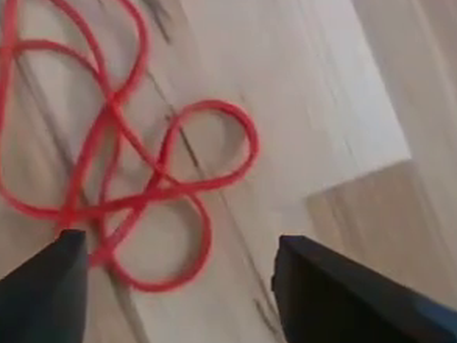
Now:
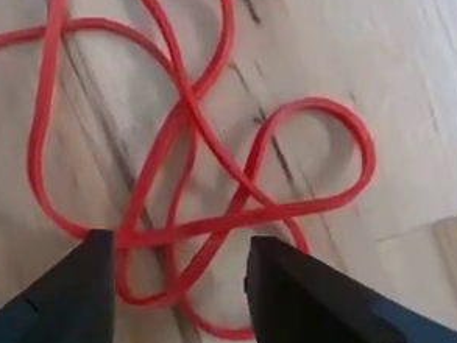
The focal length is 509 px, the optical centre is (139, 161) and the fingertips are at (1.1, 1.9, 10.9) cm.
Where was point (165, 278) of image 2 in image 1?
[98, 244]
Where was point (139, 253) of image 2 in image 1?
[77, 225]
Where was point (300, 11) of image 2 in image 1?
[200, 32]
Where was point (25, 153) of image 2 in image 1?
out of view
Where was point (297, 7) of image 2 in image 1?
[198, 29]
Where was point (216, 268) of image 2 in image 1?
[136, 234]
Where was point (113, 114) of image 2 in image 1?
[55, 116]
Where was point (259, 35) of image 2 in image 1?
[169, 50]
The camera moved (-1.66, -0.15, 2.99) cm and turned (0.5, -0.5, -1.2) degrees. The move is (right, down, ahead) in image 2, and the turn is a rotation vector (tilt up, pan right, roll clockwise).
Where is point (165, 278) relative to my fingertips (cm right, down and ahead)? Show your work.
In image 1: (98, 244)
Lens distortion: small
Without the rotation = (98, 244) rotated by (-0.5, 0.5, 1.2) degrees = (101, 248)
Disparity in x = 101 - 165 = -64 px
Pixels from centre = 101 - 139 = -38 px
Depth = (focal length * move right - pixels from centre * move ahead) / disparity = (509 * (-1.66) - (-38) * 2.99) / (-64) = (-844.94 - (-113.62)) / (-64) = -731.32 / (-64) = 11.4 cm
Right of the camera = (x - centre x) * depth / focal length = (165 - 139) * 11.4 / 509 = 0.6 cm
Down from the camera = (y - centre y) * depth / focal length = (278 - 161) * 11.4 / 509 = 2.6 cm
Offset = (right, down, depth) - fingertips = (0.6, 2.6, 11.4) - (1.1, 1.9, 10.9) = (-0.5, 0.7, 0.5) cm
Between the fingers? yes
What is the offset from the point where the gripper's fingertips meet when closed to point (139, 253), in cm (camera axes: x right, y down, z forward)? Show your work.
In image 1: (77, 225)
Lens distortion: small
Without the rotation = (77, 225) rotated by (-0.5, 0.5, 1.2) degrees = (80, 228)
Disparity in x = 80 - 139 = -59 px
Pixels from centre = 80 - 139 = -59 px
Depth = (focal length * move right - pixels from centre * move ahead) / disparity = (509 * (-1.66) - (-59) * 2.99) / (-59) = (-844.94 - (-176.41)) / (-59) = -668.53 / (-59) = 11.3 cm
Right of the camera = (x - centre x) * depth / focal length = (139 - 139) * 11.3 / 509 = 0.0 cm
Down from the camera = (y - centre y) * depth / focal length = (253 - 161) * 11.3 / 509 = 2.0 cm
Offset = (right, down, depth) - fingertips = (0.0, 2.0, 11.3) - (1.1, 1.9, 10.9) = (-1.1, 0.1, 0.4) cm
Between the fingers? yes
